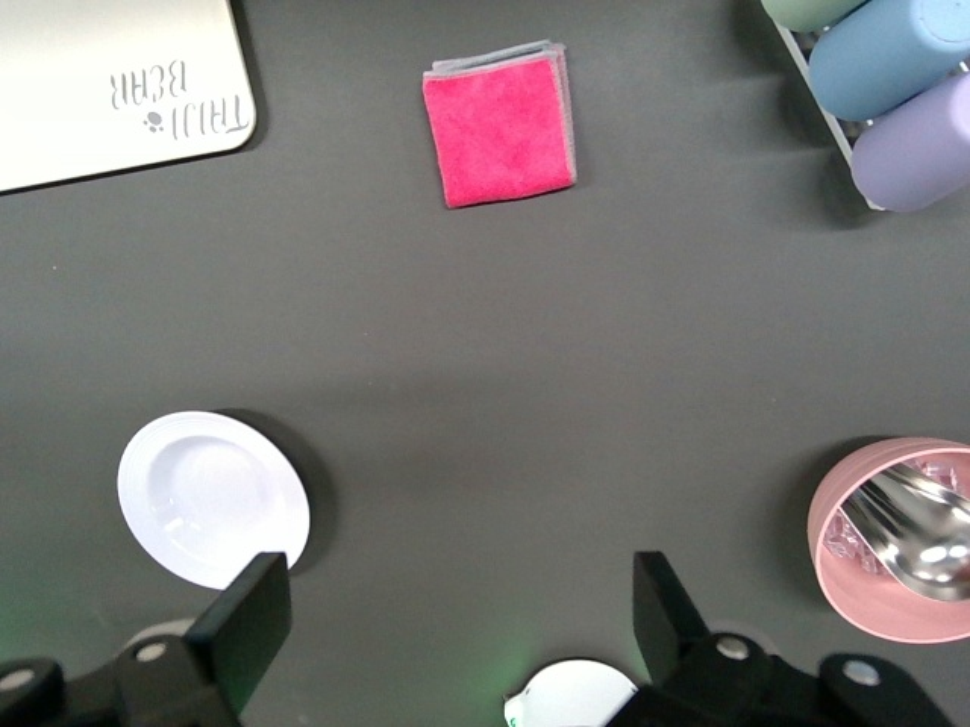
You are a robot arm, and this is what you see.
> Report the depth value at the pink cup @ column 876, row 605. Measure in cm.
55.6
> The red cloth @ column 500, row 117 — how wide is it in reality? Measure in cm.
12.4
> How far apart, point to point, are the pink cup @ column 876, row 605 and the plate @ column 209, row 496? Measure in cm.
70.1
